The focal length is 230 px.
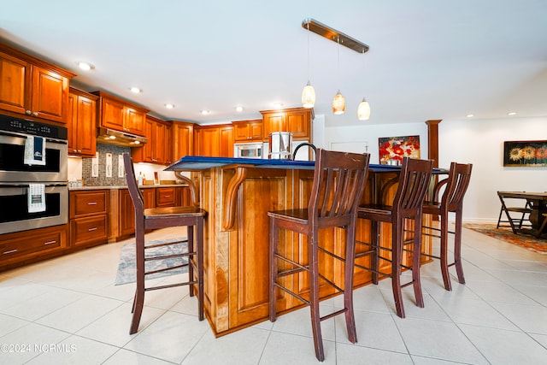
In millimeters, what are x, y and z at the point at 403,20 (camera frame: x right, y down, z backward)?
(1168, -1447, -2041)

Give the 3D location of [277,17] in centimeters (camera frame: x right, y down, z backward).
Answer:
(3, -146, -201)

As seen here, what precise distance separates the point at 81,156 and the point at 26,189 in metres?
1.13

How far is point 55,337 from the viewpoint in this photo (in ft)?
4.36

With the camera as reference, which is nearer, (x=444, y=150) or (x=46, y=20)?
(x=46, y=20)

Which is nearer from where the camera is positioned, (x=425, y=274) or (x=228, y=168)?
(x=228, y=168)

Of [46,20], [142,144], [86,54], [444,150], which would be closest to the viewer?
[46,20]

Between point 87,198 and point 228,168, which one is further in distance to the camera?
point 87,198

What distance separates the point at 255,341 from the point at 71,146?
354 cm

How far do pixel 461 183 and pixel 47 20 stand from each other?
3.99m

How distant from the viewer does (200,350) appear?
3.98 ft

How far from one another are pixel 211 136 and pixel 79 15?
335 cm

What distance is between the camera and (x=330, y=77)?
3.16 m

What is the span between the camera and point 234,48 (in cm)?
251

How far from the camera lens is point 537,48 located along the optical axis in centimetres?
245

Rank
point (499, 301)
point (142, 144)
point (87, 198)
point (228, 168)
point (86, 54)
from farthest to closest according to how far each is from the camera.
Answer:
point (142, 144) → point (87, 198) → point (86, 54) → point (499, 301) → point (228, 168)

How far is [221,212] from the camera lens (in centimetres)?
133

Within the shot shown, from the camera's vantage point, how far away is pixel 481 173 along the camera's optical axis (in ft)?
17.5

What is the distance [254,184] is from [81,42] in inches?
102

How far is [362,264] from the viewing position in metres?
2.01

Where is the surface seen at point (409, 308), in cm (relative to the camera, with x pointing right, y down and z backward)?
(98, 91, -164)

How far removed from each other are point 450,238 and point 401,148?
2646 millimetres

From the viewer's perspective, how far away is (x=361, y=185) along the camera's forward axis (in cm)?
126
